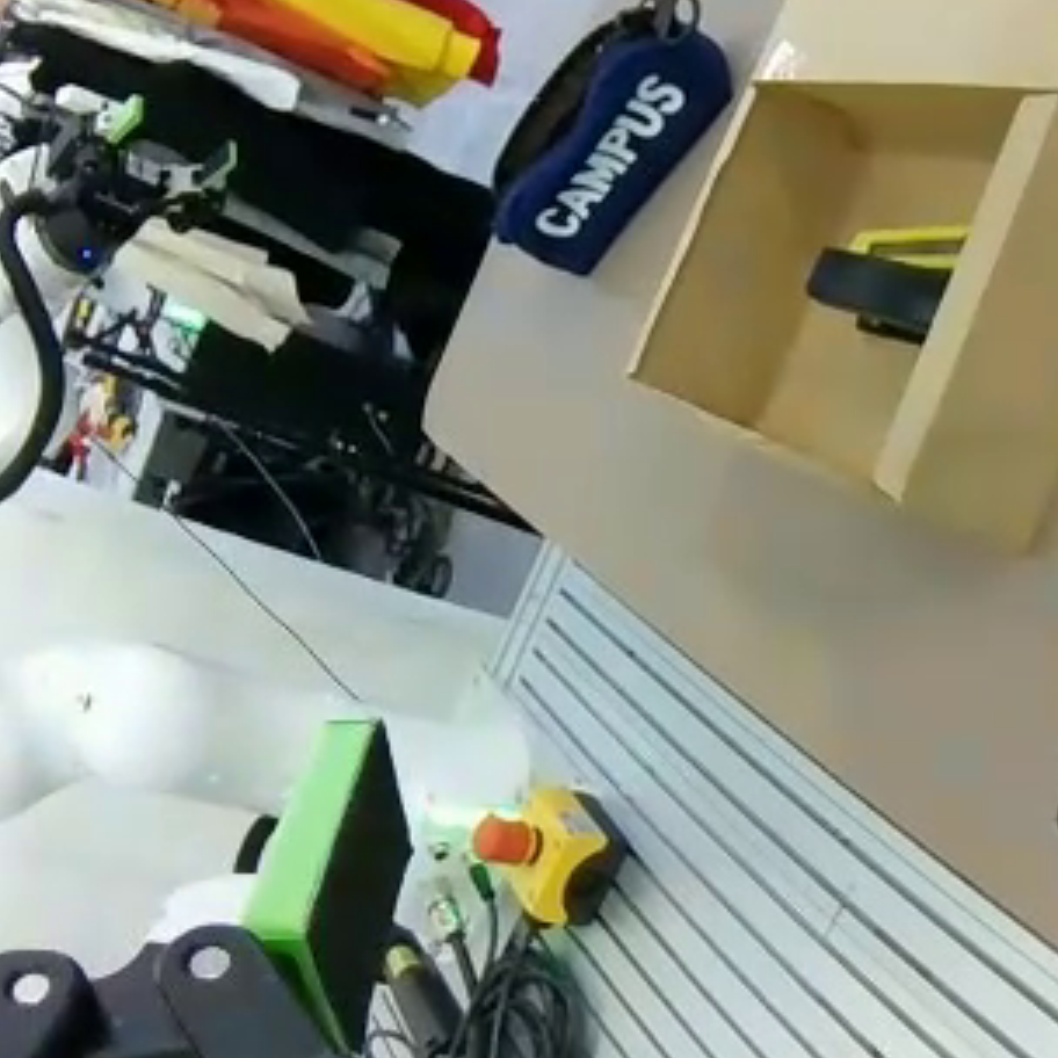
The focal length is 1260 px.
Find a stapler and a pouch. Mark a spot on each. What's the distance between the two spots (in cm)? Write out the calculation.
Stapler: pixel (878, 283), depth ≈ 61.6 cm
Pouch: pixel (614, 133), depth ≈ 87.5 cm
Gap across the image ≈ 19.5 cm
Depth gap = 87.5 - 61.6 = 25.9 cm
Distance = √(gap across the image² + depth gap²) = √(19.5² + 25.9²) = 32.4 cm
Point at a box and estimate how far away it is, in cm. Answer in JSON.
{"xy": [993, 363], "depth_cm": 50.4}
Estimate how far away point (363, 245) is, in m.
2.097
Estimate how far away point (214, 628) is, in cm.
194.3
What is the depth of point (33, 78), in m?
1.837
